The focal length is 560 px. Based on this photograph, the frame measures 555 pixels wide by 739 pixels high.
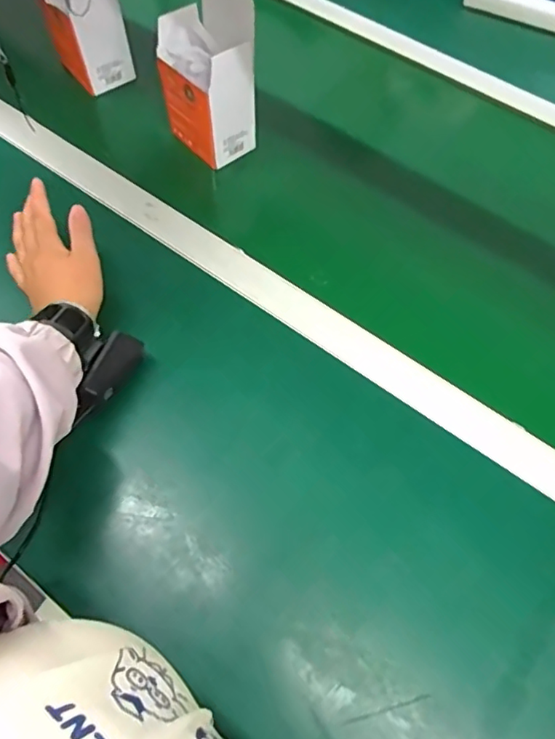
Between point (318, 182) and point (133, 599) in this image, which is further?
point (318, 182)

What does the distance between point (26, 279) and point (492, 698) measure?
514 millimetres

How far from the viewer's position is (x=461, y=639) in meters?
0.421

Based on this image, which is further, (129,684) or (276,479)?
(276,479)

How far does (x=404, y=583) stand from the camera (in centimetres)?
44.0

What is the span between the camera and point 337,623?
43.1 centimetres

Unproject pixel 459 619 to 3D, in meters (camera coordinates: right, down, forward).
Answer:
(0.138, 0.186, 0.427)

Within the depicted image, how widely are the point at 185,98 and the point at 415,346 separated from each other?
0.385m

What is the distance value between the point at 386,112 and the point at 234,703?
1.038 m

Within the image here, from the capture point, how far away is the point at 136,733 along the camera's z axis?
0.228 m

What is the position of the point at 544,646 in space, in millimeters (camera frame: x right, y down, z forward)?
(199, 203, 419)

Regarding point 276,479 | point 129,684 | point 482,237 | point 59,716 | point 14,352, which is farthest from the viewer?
point 482,237

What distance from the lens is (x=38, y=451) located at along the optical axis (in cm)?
38.7

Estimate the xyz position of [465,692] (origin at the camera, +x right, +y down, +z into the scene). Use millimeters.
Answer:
(135, 228, 407)

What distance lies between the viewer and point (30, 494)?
38.3 cm

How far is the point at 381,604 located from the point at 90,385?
0.286 meters

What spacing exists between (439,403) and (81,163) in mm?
474

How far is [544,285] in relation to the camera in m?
0.611

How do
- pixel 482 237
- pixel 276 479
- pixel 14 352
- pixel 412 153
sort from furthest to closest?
1. pixel 412 153
2. pixel 482 237
3. pixel 276 479
4. pixel 14 352

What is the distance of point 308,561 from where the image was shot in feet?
1.475

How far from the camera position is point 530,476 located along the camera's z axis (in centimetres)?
47.2

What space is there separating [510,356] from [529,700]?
35.0cm
